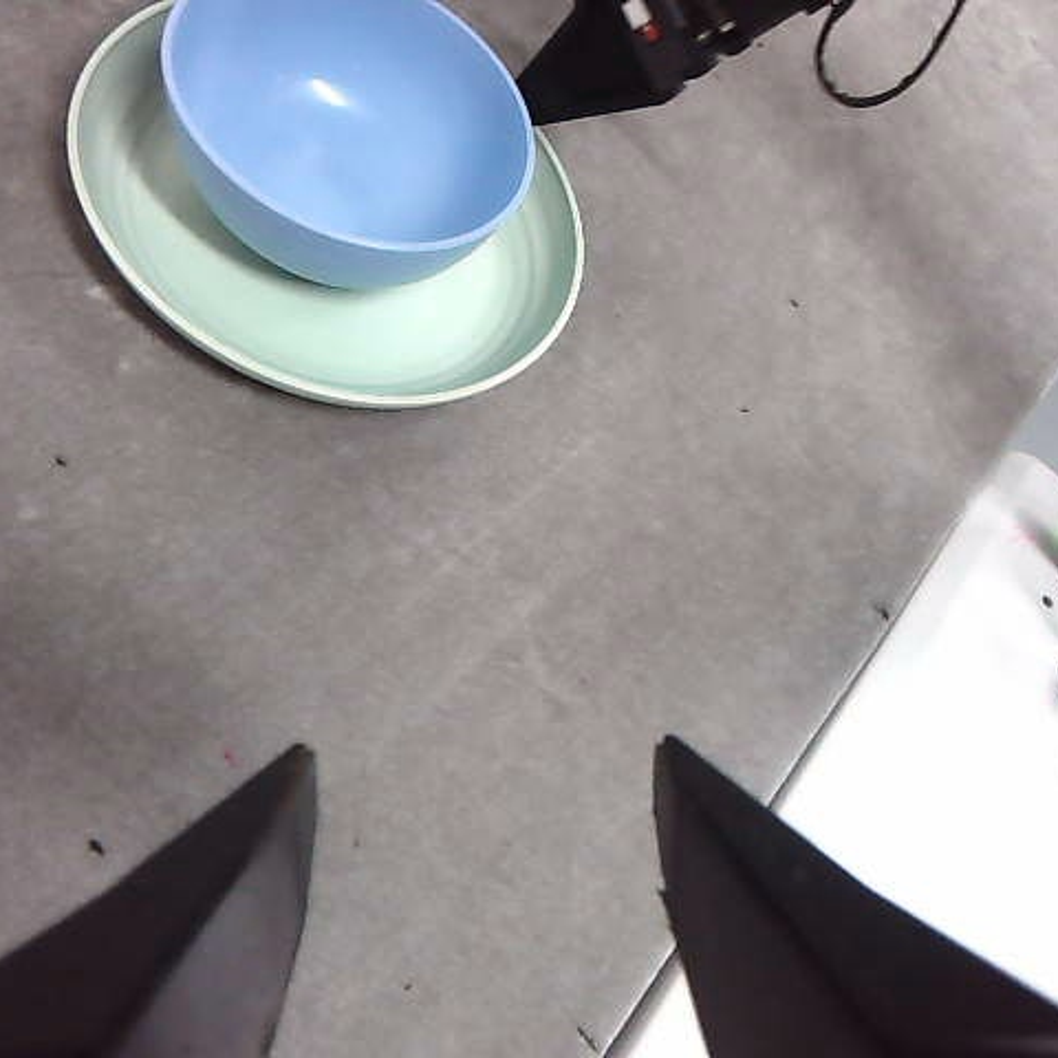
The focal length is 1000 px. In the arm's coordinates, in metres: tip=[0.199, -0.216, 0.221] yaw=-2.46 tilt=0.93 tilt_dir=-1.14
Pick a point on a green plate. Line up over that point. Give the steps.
Green plate: pixel (439, 340)
Going straight down, the gripper lands at: (272, 972)
Error right in the picture ≈ 0.039 m
Error up in the picture ≈ 0.234 m
Picture right, in the arm's axes = (cos(yaw), sin(yaw)) = (cos(-2.46), sin(-2.46)) = (-0.777, -0.630)
Picture up, in the arm's axes = (-sin(yaw), cos(yaw)) = (0.630, -0.777)
Move = error right · picture right + error up · picture up = 0.039 · (-0.777, -0.630) + 0.234 · (0.630, -0.777) = (0.117, -0.206) m
Target = tip + move = (0.199, -0.216) + (0.117, -0.206) = (0.316, -0.422) m
Distance to move = √(0.117² + (-0.206)²) = 0.237 m
Lined up to begin with (within 0.02 m)? 0.237 ≥ 0.02, so no
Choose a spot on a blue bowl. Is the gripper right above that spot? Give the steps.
Blue bowl: pixel (355, 142)
Going straight down, the gripper lands at: (272, 972)
Error right in the picture ≈ -0.004 m
Error up in the picture ≈ 0.321 m
Picture right, in the arm's axes = (cos(yaw), sin(yaw)) = (cos(-2.46), sin(-2.46)) = (-0.777, -0.630)
Picture up, in the arm's axes = (-sin(yaw), cos(yaw)) = (0.630, -0.777)
Move = error right · picture right + error up · picture up = -0.004 · (-0.777, -0.630) + 0.321 · (0.630, -0.777) = (0.205, -0.247) m
Target = tip + move = (0.199, -0.216) + (0.205, -0.247) = (0.404, -0.463) m
Distance to move = √(0.205² + (-0.247)²) = 0.321 m
Lined up (within 0.02 m)? 0.321 ≥ 0.02, so no
